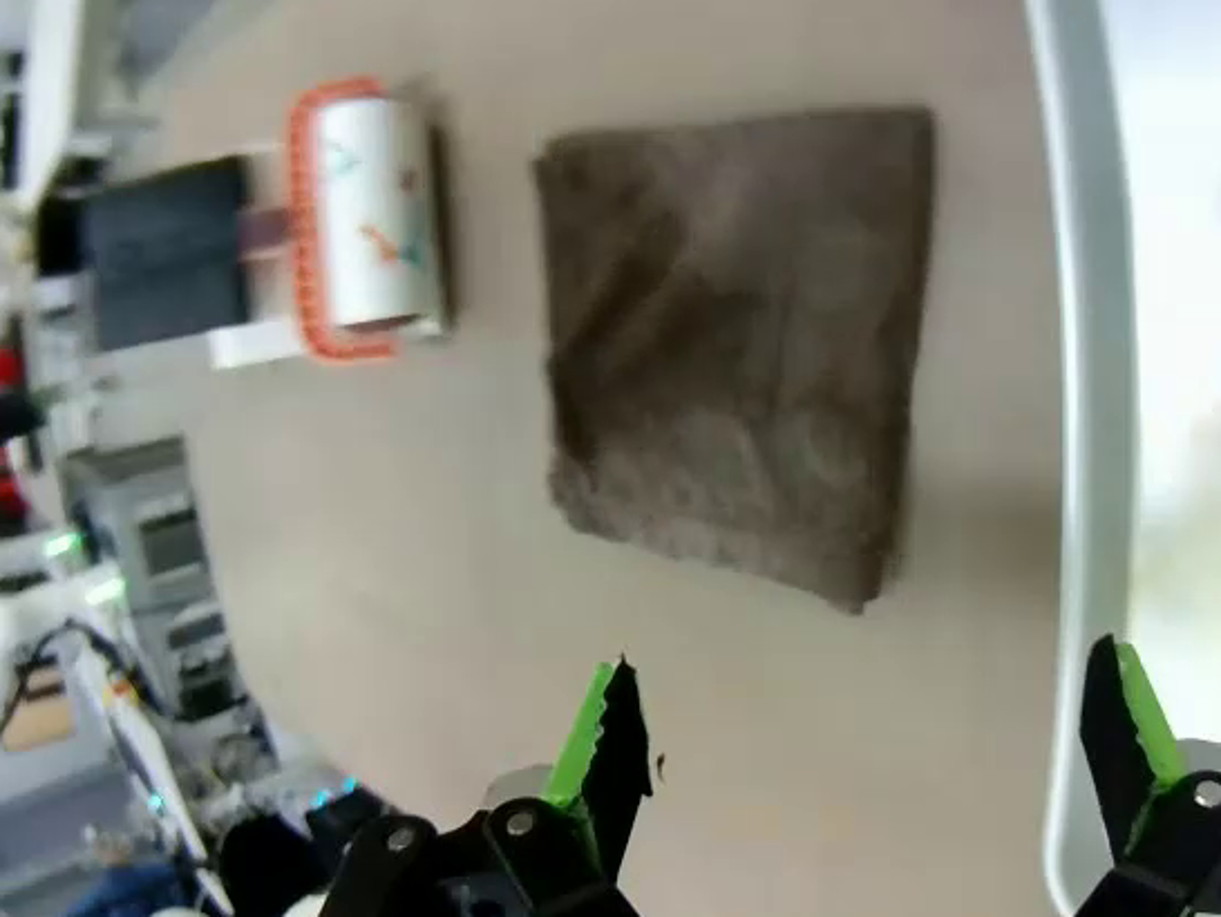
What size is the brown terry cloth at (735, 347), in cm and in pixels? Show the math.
True span ≈ 15.1 cm
Edges: (735, 124), (735, 566)
Apparent span = 566 − 124 = 442 px
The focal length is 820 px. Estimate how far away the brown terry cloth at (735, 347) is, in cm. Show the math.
Distance = focal length × true span ÷ apparent span = 820 × 15.1 ÷ 442 = 28.0 cm
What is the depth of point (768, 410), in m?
0.264
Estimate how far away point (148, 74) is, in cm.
267.9
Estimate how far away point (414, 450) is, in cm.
41.9
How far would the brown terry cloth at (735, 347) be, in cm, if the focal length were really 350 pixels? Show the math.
Distance = focal length × true span ÷ apparent span = 350 × 15.1 ÷ 442 = 12.0 cm
